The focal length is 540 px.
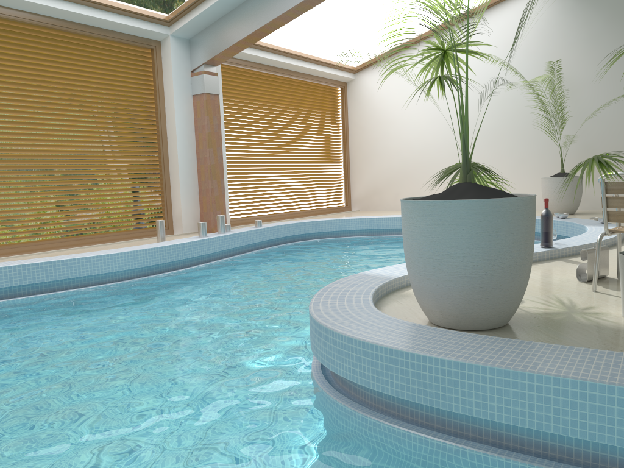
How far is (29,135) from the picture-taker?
277 inches

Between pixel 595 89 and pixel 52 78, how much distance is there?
8.88 meters

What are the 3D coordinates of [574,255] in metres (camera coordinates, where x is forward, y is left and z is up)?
(4.79, -2.33, -0.19)

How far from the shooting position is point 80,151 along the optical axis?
758 centimetres

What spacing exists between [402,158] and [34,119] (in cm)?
749

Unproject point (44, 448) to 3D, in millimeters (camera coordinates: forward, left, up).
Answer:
(2162, 1069, -857)

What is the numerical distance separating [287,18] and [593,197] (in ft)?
20.9

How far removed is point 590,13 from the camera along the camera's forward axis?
376 inches

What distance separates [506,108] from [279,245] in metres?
5.42

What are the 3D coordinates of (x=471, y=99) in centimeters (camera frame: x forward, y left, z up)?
(1095, -324, 273)

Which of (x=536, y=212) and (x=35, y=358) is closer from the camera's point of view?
(x=35, y=358)

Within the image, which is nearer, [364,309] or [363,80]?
[364,309]

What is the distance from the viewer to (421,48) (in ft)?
37.6

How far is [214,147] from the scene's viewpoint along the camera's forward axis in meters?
8.61

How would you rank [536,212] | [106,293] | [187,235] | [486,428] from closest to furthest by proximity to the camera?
[486,428] → [106,293] → [187,235] → [536,212]

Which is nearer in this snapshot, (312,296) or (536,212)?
(312,296)

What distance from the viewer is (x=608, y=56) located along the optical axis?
946 cm

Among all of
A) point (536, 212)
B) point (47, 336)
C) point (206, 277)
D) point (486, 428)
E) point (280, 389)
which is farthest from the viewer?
point (536, 212)

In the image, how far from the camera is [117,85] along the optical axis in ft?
26.3

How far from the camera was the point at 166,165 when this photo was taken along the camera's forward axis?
850 cm

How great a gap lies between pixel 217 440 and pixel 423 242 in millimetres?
1270

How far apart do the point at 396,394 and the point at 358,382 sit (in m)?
0.21

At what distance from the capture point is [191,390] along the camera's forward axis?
271 cm
